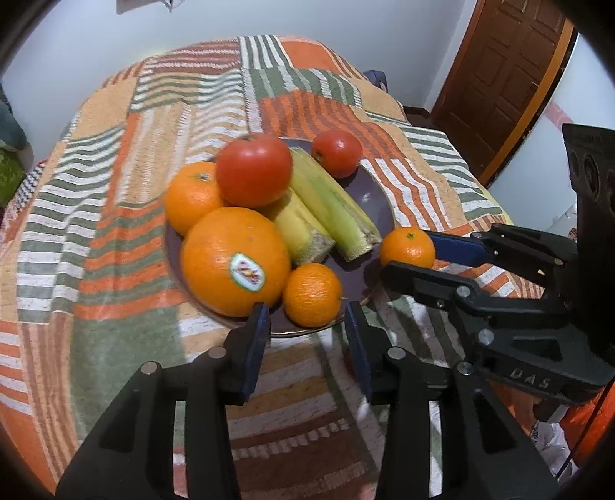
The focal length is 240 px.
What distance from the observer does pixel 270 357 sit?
0.14 meters

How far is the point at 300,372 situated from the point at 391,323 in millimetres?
72

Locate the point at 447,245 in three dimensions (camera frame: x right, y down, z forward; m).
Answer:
(0.088, -0.002, 0.131)

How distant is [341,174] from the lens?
0.661 feet

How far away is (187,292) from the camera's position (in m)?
0.14

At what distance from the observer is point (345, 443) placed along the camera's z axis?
103 millimetres

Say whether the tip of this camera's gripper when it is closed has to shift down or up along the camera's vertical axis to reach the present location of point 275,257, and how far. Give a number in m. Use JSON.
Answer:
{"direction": "up", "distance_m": 0.030}

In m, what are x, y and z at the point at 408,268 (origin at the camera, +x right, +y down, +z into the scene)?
(0.051, 0.010, 0.112)

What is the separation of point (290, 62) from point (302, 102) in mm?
184

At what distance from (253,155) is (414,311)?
15.2 centimetres

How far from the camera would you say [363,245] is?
153 mm

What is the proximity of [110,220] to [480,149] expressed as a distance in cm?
211.0

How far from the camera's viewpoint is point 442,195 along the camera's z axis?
23.6 cm

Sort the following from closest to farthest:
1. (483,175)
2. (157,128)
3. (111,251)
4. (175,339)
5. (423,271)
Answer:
(423,271), (175,339), (111,251), (157,128), (483,175)

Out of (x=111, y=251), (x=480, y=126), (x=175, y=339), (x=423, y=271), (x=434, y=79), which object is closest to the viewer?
(x=423, y=271)

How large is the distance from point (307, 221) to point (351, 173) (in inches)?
3.24

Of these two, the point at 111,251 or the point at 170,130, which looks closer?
the point at 111,251

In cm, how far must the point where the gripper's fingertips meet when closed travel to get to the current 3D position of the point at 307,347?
3.0

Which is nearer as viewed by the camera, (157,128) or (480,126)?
(157,128)

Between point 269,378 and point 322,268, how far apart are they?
0.249 feet

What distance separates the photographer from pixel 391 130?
0.966 ft

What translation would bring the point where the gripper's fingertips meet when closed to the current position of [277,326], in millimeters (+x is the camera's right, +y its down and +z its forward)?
(-19, 14, 11)

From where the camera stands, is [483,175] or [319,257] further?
[483,175]

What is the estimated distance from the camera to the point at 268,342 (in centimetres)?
14.3

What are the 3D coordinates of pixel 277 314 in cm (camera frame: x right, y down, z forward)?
(-2.0, 4.3, 14.8)

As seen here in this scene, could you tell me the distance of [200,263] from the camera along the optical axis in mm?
112

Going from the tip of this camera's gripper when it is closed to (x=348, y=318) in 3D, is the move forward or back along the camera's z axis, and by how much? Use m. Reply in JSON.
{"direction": "back", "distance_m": 0.024}
